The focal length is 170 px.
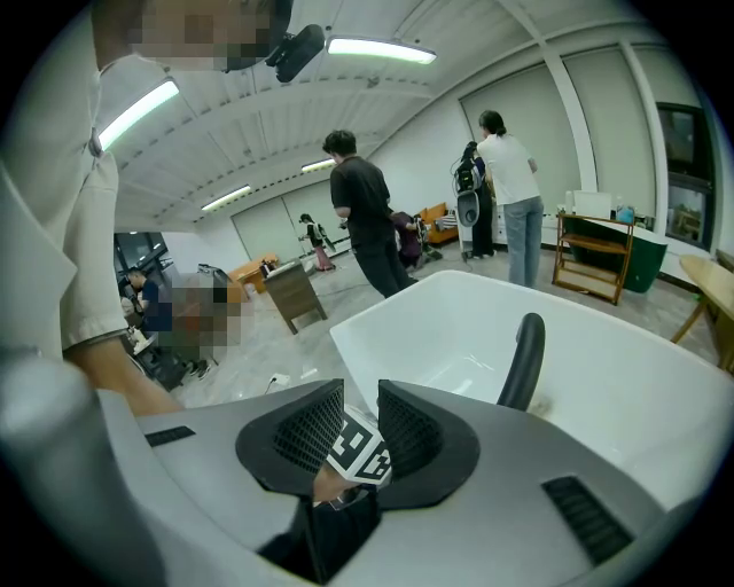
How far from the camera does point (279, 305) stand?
1.788 m

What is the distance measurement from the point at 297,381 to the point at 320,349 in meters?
0.377

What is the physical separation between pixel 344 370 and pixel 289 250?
4537 millimetres

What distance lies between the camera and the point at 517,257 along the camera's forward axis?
1.146 m

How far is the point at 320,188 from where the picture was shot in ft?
14.745

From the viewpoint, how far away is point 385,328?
83.3 centimetres

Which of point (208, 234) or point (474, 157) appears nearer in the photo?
point (474, 157)

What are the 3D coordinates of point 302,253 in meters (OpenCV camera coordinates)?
(-1.918, -1.249, 4.989)

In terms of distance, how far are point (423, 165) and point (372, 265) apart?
3191mm

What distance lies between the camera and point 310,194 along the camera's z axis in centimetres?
445.5

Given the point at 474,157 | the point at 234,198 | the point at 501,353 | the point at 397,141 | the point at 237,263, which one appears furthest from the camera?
the point at 237,263

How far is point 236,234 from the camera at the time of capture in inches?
162.29

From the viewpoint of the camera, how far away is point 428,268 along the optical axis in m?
2.375

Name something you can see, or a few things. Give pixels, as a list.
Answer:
- spout (522,360)

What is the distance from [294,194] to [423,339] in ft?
16.967

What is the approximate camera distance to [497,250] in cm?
216.4

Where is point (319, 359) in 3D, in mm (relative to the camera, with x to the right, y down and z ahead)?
(-416, 578, 1479)

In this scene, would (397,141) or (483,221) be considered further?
(397,141)
